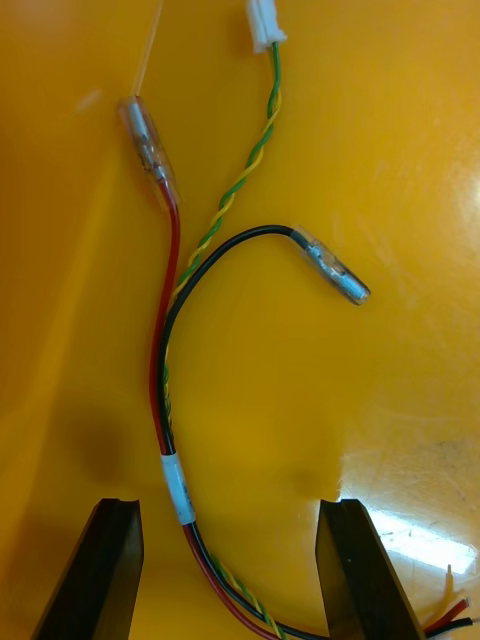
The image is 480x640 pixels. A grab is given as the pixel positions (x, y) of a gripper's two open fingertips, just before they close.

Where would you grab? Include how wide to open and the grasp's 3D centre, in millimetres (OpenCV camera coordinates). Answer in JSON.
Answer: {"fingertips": [[270, 358], [408, 178]], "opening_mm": 51, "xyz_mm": [24, -11, 91]}

